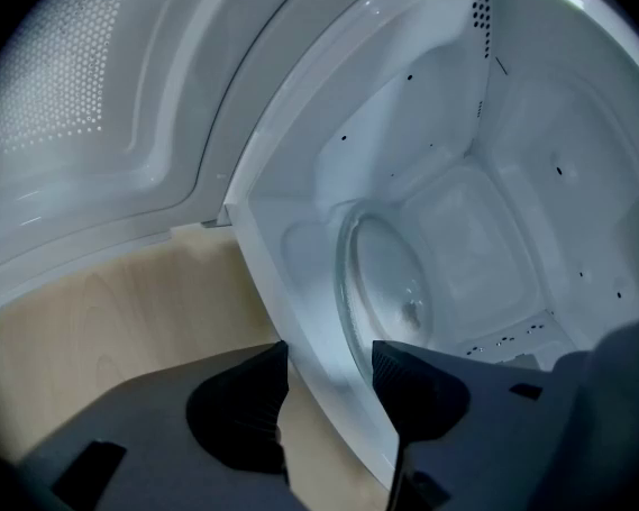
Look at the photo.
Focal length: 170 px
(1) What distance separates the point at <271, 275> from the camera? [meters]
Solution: Somewhere near 0.101 m.
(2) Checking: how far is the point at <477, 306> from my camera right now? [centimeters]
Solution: 21.1 cm.
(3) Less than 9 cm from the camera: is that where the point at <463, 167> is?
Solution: No
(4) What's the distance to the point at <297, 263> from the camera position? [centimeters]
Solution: 11.3 cm from the camera.
